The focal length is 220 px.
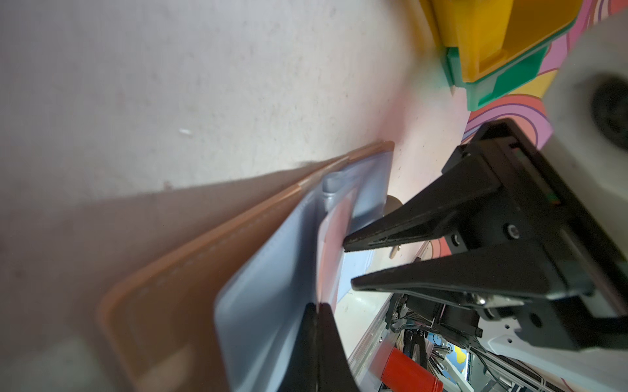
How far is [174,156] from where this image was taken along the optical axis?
0.163 feet

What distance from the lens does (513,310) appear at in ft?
0.38

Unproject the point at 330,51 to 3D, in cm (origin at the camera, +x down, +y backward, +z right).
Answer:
(-4.6, -7.7, 0.5)

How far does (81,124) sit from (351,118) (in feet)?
0.30

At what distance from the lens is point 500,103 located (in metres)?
0.58

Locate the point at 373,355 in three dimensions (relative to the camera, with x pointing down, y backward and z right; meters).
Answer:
(0.278, -0.401, 0.105)

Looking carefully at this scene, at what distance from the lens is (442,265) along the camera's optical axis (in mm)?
99

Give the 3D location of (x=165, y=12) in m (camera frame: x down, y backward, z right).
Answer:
(-0.031, -0.041, -0.028)

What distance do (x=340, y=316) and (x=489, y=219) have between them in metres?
0.14

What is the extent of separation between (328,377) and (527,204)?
0.10 metres

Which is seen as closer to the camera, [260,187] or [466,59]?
[260,187]

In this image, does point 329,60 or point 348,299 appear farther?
point 348,299

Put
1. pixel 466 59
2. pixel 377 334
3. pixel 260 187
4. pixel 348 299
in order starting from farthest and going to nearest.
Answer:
pixel 377 334, pixel 348 299, pixel 466 59, pixel 260 187

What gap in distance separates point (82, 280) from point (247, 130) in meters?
0.05

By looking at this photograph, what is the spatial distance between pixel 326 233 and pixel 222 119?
6.3cm

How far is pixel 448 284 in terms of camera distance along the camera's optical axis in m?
0.10

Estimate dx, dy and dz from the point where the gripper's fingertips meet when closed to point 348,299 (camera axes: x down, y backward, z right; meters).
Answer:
(0.037, -0.100, 0.029)

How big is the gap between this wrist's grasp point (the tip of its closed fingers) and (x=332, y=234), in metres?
0.04

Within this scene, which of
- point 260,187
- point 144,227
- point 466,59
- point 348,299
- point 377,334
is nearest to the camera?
point 144,227

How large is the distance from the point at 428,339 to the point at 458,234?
949 millimetres

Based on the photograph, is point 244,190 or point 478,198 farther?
point 478,198

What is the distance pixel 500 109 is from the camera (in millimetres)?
587

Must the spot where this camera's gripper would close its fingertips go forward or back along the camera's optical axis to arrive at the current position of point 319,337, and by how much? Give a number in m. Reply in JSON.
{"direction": "back", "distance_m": 0.021}

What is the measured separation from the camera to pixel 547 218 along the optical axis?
3.62 inches

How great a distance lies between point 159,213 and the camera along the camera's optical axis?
52 mm

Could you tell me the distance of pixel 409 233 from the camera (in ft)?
0.44

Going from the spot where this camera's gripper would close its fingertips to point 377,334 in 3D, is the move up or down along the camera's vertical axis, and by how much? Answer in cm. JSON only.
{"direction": "down", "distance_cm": 18.0}
